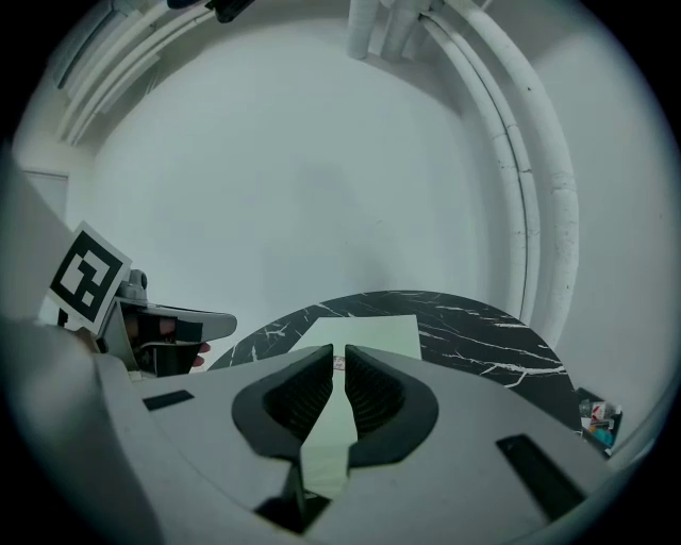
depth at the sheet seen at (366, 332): 30.4 centimeters
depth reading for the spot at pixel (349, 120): 54.5 centimeters
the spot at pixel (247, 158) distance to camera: 54.7 centimeters
